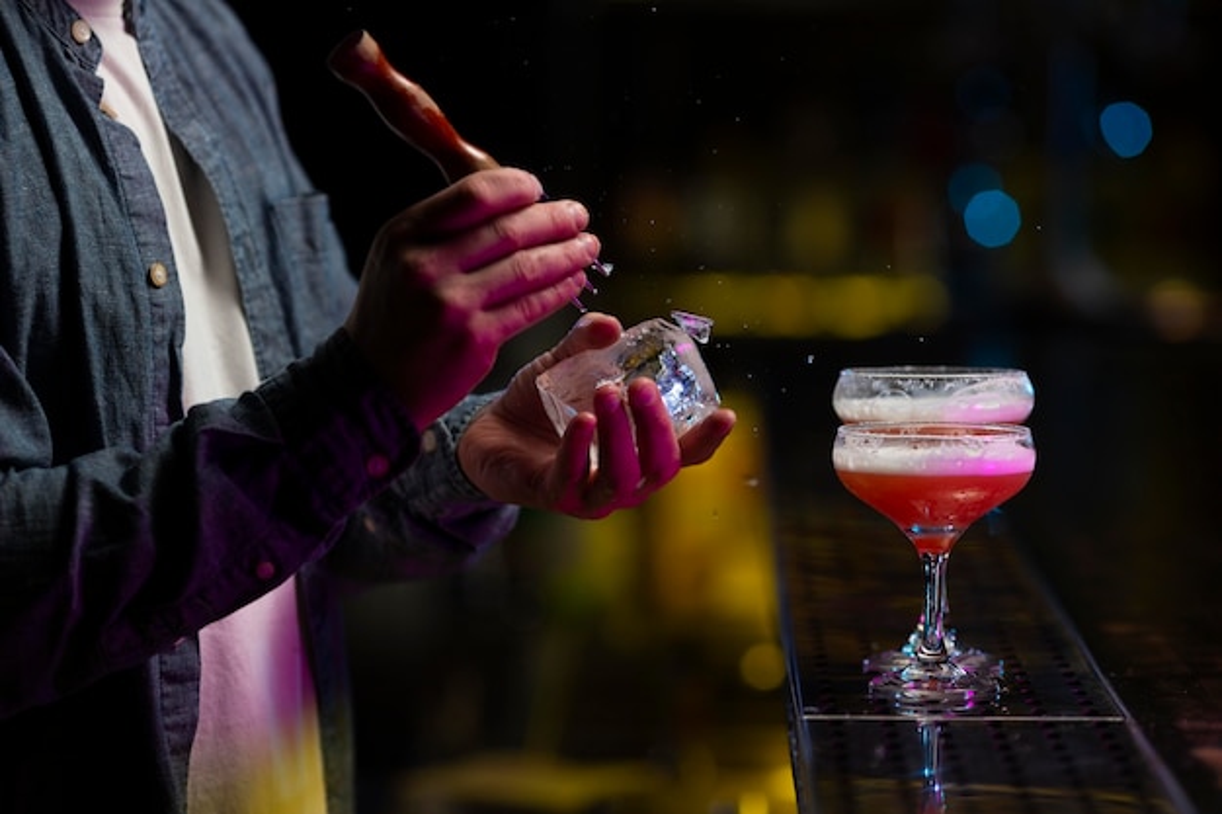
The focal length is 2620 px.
**Is the pink cocktail at (934, 524)'s width under 0.1 m? (yes/no)**
Yes

**Is the coupe glass at (934, 405)'s width under 0.04 m? (yes/no)**
No

**Is the ice cube's width under 0.12 m? (yes/no)**
Yes

**Which of the two, the ice cube or the pink cocktail at (934, 524), is bigger when measured along its longest axis?**
The pink cocktail

**Guess the length of the coupe glass at (934, 405).**
0.15 m

**Quick check: how far is the pink cocktail at (934, 524) from the ice cube at (631, 364)?**
0.17 m

